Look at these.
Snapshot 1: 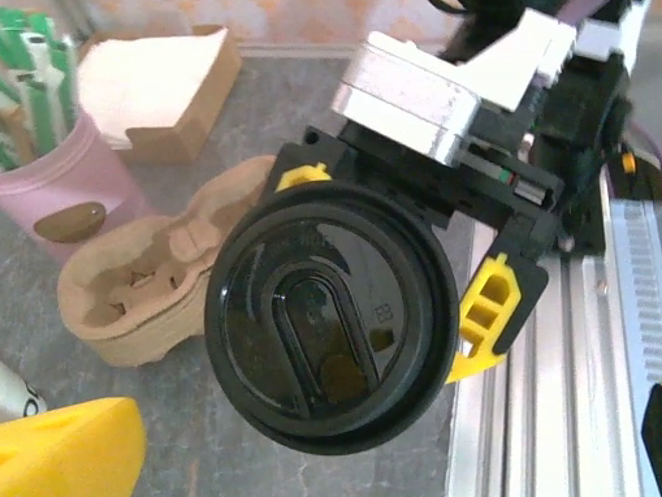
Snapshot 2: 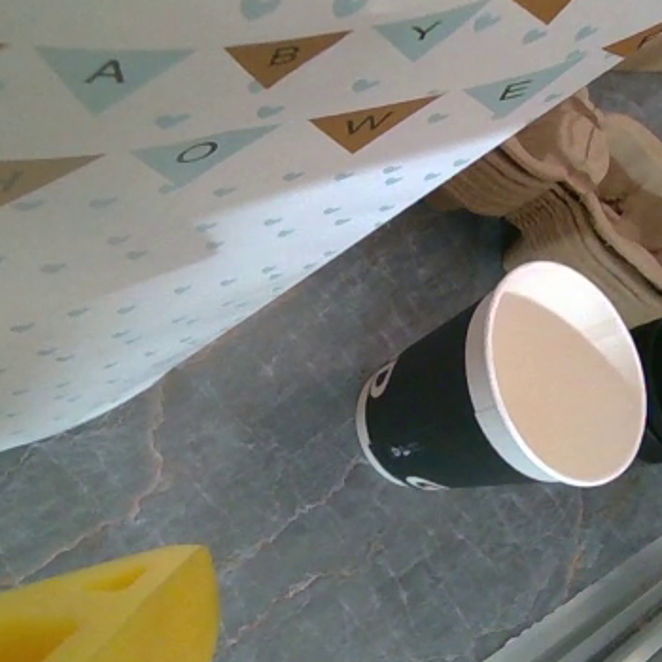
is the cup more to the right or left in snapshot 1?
left
